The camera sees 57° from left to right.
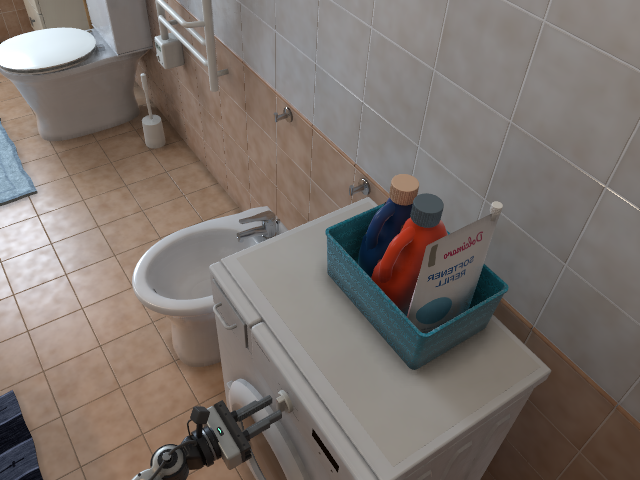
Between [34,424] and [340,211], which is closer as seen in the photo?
[340,211]

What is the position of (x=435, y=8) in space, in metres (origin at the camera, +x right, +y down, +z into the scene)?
(0.233, -0.467, 1.185)

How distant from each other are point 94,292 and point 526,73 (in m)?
1.830

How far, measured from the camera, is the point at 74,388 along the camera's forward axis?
200.0 centimetres

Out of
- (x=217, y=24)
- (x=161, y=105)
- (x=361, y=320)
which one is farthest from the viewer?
(x=161, y=105)

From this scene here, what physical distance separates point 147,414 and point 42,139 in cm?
169.6

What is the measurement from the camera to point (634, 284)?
1.031 metres

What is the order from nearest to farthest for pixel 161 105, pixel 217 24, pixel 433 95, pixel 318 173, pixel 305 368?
1. pixel 305 368
2. pixel 433 95
3. pixel 318 173
4. pixel 217 24
5. pixel 161 105

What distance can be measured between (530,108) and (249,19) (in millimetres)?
1120

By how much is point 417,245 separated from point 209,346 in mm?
1150

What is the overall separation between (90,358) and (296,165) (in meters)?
1.001

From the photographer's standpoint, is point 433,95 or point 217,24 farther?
point 217,24

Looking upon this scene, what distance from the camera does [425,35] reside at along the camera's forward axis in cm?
123.8

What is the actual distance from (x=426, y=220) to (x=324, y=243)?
0.358 m

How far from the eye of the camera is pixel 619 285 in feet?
3.472

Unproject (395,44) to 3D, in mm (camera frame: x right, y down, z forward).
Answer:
(171, -443, 1331)

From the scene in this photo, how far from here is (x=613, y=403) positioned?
117.3cm

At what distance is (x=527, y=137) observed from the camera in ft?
3.640

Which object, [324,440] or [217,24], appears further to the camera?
[217,24]

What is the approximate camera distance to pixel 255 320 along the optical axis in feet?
3.921

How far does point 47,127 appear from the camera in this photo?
9.518 ft

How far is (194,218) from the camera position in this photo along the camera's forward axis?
260.9 cm

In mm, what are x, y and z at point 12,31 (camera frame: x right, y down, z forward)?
(-1895, -1285, 3616)
